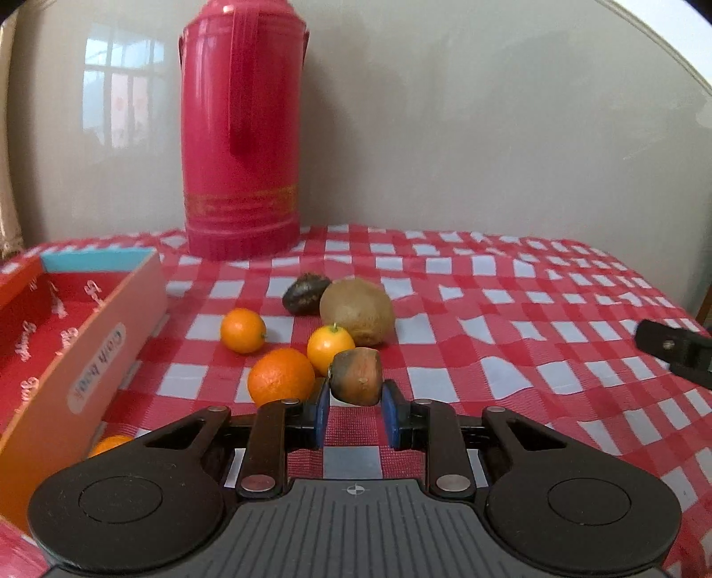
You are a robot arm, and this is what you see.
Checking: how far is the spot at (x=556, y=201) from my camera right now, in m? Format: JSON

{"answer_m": 0.499}

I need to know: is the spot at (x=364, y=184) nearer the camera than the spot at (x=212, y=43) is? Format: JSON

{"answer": false}

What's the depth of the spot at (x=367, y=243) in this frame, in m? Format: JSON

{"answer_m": 0.424}

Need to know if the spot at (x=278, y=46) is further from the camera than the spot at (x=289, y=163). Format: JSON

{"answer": false}

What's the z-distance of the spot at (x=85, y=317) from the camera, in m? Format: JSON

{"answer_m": 0.237}

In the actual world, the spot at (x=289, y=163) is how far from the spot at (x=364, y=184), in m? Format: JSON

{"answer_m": 0.153}

